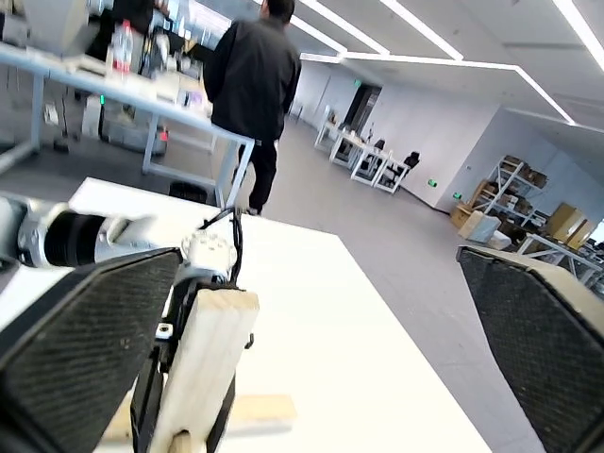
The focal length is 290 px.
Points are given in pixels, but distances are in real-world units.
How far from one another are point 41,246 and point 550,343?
37.2cm

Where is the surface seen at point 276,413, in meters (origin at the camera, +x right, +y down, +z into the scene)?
(-0.048, 0.217, 0.357)

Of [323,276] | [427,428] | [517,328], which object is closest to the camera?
[517,328]

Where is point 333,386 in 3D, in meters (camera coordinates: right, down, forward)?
(0.031, 0.234, 0.457)

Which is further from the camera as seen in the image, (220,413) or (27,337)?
(220,413)

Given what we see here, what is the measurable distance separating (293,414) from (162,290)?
35.0 centimetres

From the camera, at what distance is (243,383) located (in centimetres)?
40.2

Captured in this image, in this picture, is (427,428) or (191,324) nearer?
(191,324)

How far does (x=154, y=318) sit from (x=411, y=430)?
49.3cm

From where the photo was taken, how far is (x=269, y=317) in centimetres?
53.6

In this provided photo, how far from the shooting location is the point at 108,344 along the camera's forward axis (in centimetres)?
6.2

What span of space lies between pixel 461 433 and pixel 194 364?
0.500 meters

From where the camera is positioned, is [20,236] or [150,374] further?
[20,236]

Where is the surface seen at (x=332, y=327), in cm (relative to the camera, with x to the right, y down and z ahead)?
(3.8, 17.9, 58.0)

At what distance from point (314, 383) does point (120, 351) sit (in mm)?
432

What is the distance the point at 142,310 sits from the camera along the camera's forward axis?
75 mm

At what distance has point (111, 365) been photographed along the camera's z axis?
6.3cm

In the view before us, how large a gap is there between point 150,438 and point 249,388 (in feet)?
0.735

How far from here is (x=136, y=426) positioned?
0.194 m

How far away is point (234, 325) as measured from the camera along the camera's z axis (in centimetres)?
17.9

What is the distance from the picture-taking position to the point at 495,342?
0.077 m

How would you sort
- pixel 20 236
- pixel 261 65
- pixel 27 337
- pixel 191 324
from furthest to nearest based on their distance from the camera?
pixel 261 65 > pixel 20 236 > pixel 191 324 > pixel 27 337

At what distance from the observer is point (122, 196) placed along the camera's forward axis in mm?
698
